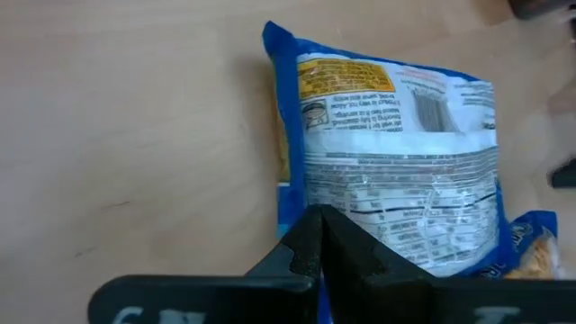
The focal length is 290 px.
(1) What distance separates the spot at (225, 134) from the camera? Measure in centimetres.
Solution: It's 11.4 cm away.
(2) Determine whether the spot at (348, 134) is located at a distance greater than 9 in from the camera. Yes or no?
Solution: No.
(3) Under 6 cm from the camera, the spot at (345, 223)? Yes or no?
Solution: No.
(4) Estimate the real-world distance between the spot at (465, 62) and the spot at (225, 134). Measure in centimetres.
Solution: Straight line: 21.1 cm.
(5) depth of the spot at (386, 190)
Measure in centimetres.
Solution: Roughly 11.4 cm.
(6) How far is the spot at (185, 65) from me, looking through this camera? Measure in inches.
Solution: Maybe 4.3 in.
